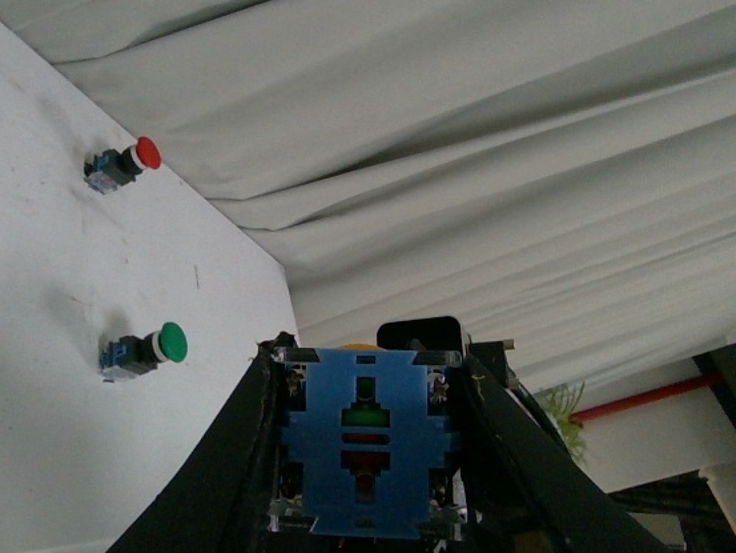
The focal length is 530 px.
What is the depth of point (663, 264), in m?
1.29
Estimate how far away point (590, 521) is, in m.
0.06
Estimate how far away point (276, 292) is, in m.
0.99
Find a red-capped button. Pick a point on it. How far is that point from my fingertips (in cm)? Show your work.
Where the fingertips would meet: pixel (359, 351), depth ≈ 10.2 cm
Red-capped button: pixel (147, 149), depth ≈ 55.3 cm
Forward = object depth - fingertip depth = 55.3 - 10.2 = 45.1 cm
Right of the fingertips ≈ -18.2 cm
Down from the fingertips ≈ -11.5 cm
Distance = sqrt(forward^2 + right^2 + down^2) = sqrt(45.1^2 + (-18.2)^2 + (-11.5)^2) = 50.0 cm
